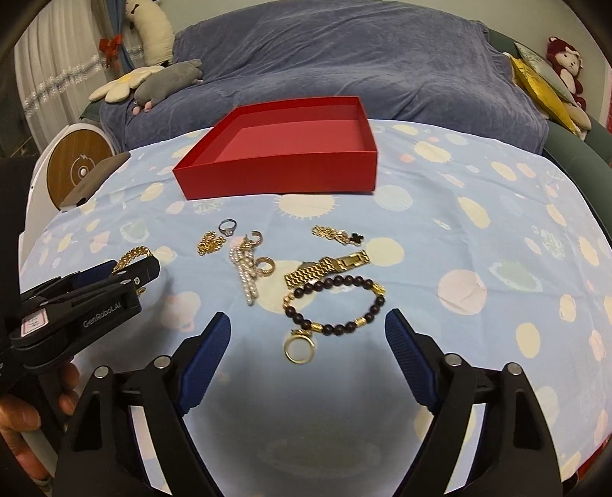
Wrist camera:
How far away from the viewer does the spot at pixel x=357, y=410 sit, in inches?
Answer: 4.8 inches
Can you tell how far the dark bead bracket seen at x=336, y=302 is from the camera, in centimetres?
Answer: 17.4 centimetres
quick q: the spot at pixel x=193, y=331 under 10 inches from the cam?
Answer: yes
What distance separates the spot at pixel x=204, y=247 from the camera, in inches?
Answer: 8.7 inches
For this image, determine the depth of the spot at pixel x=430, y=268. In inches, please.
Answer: 7.2 inches
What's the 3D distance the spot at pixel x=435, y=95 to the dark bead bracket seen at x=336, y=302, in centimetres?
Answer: 88.3 centimetres
